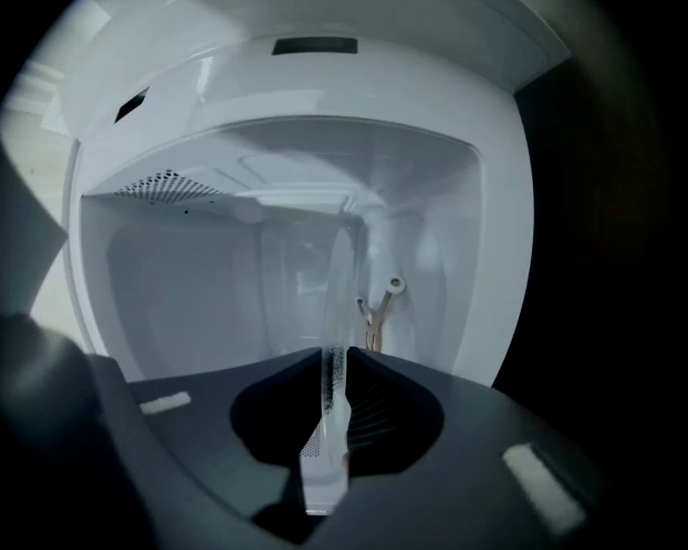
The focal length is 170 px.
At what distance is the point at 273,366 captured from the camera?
0.245 ft

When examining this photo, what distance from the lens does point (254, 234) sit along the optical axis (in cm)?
24.4

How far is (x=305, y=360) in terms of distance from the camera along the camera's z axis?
8.4 centimetres

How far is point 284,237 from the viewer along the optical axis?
245mm

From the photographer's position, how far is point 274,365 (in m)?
0.076
